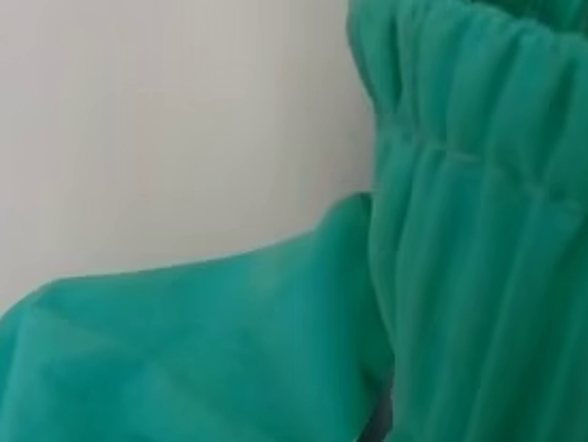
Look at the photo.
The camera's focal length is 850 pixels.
The spot at (28,413) appears at a camera distance of 118 mm.
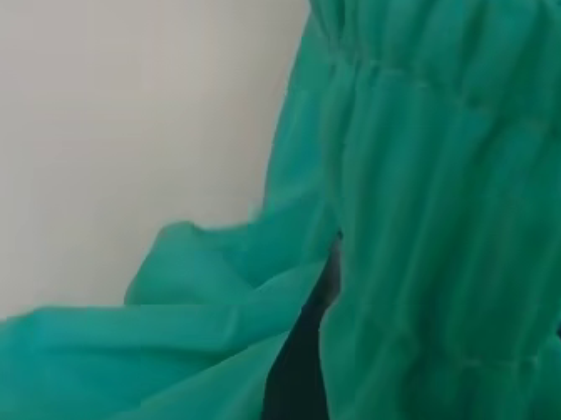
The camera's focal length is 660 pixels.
The spot at (44,333) appears at a camera distance of 133 mm.
